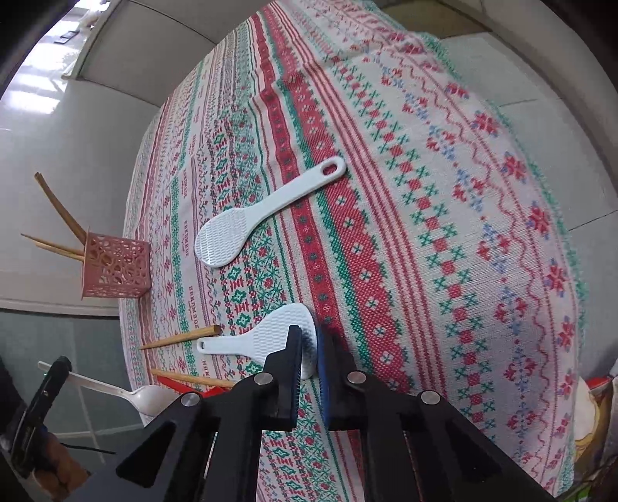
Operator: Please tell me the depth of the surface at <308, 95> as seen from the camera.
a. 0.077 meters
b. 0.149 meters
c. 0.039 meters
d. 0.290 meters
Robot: b
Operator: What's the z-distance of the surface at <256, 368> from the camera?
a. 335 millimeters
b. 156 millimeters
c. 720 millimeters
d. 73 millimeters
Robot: b
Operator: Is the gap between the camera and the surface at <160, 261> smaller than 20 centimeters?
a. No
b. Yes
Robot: a
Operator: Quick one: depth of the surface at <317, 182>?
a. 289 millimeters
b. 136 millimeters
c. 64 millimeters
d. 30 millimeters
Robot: b
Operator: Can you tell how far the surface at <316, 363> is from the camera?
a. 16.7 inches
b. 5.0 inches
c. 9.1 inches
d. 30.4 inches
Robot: b
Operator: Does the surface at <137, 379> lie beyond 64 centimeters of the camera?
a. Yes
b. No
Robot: b
